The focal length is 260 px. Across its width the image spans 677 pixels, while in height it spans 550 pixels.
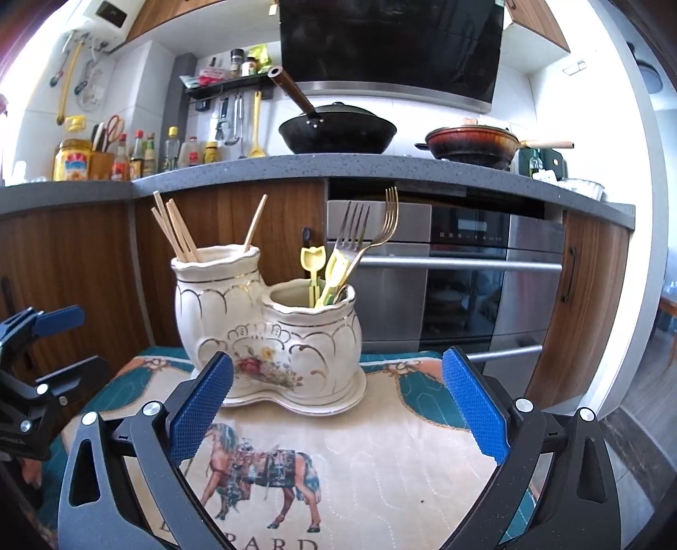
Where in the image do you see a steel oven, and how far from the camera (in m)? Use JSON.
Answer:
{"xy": [466, 276], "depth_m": 0.497}

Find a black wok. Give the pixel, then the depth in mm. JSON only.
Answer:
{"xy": [338, 133], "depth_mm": 605}

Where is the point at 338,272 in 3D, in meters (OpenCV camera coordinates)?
(0.000, -0.006, 0.234)

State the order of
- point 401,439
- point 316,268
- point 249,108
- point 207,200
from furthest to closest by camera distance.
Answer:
1. point 249,108
2. point 207,200
3. point 316,268
4. point 401,439

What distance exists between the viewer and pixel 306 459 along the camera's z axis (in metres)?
0.173

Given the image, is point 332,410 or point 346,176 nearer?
point 332,410

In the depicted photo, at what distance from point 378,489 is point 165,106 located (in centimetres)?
141.2

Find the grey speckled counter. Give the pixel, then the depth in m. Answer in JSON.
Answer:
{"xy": [295, 166], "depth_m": 0.422}

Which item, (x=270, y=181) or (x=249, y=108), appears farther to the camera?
(x=249, y=108)

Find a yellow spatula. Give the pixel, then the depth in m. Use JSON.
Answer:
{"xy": [257, 126], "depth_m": 0.883}

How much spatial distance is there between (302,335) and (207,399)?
0.113 metres

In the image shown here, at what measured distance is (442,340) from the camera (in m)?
0.545

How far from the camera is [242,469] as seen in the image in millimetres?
156

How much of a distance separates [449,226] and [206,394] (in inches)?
19.58

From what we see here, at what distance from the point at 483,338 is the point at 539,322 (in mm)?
180

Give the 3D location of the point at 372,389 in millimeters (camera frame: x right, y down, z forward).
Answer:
(36, 119, 262)

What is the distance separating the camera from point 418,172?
42.1 centimetres

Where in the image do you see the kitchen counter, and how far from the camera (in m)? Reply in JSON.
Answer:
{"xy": [238, 169], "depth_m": 0.423}

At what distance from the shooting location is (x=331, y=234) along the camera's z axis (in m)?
0.481

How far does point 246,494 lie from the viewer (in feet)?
0.437

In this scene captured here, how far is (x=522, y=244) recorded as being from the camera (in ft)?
1.562

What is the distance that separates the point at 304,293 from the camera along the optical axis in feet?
0.822

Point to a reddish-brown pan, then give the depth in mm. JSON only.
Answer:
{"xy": [472, 143], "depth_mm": 599}
